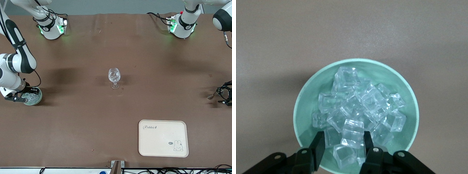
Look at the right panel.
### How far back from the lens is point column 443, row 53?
About 19.0 centimetres.

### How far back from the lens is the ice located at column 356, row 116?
About 16.6 centimetres.

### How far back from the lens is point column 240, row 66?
About 18.6 centimetres.

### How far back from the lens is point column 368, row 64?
About 14.1 centimetres.

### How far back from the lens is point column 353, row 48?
About 18.6 centimetres.

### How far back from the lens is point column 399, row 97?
About 16.1 centimetres.

